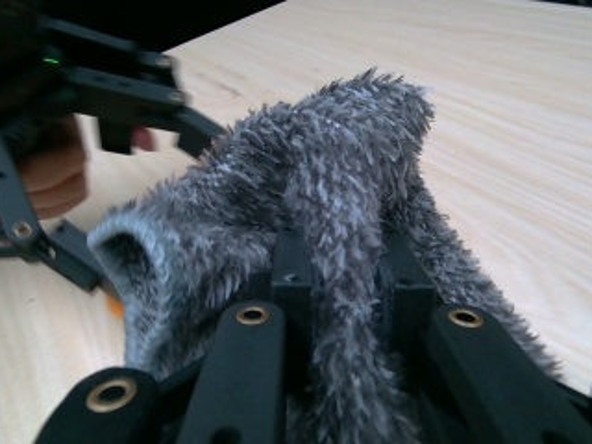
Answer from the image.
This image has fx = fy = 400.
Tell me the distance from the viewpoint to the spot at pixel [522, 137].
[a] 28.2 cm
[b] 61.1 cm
a
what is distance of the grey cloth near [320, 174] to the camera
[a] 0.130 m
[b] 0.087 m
b
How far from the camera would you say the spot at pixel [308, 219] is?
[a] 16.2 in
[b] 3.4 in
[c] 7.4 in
b
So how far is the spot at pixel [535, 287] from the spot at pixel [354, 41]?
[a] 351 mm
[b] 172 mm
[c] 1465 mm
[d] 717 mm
a
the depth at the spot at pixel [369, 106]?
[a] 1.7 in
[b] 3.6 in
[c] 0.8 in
b
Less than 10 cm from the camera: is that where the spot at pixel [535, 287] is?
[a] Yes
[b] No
b
